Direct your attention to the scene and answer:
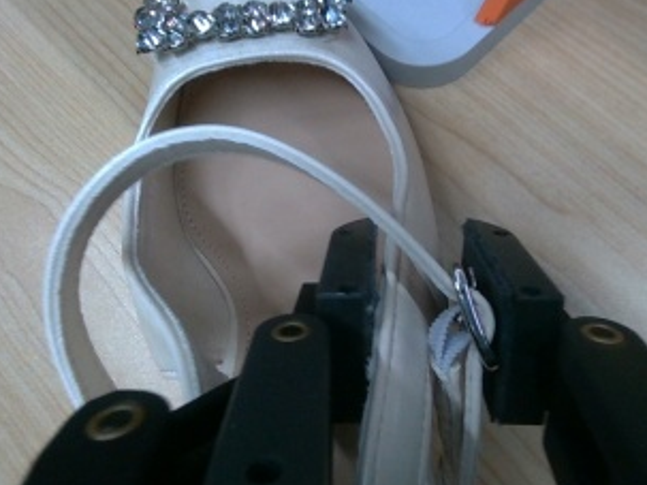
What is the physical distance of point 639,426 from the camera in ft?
0.164

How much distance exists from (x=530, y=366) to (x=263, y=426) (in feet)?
0.144

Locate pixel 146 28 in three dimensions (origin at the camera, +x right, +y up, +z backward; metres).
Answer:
(-0.041, 0.050, -0.113)

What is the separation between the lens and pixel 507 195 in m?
0.145

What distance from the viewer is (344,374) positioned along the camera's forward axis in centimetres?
7.8

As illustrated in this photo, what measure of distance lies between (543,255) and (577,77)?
0.216 ft

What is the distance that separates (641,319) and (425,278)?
0.278ft

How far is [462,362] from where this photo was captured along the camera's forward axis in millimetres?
80

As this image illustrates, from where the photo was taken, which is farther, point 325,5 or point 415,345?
point 325,5

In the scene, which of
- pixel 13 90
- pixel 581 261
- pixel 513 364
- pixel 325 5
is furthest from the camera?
pixel 13 90

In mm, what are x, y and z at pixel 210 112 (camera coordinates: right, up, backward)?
(-36, 42, -153)

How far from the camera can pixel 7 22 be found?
0.192 m

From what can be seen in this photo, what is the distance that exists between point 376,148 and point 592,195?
7.2 cm

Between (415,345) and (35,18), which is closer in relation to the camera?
(415,345)

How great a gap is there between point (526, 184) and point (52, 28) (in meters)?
0.185

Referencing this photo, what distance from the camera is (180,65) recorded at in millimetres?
110

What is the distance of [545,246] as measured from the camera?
5.46 inches

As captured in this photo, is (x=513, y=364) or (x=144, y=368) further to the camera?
(x=144, y=368)

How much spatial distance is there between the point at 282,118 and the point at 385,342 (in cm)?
9.2

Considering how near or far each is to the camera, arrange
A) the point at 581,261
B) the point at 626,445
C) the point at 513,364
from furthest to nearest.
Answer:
the point at 581,261, the point at 513,364, the point at 626,445

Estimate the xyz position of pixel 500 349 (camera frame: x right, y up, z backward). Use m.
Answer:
(0.029, -0.018, -0.074)

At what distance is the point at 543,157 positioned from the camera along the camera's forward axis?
146mm

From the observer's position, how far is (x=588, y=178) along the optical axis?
5.59 inches
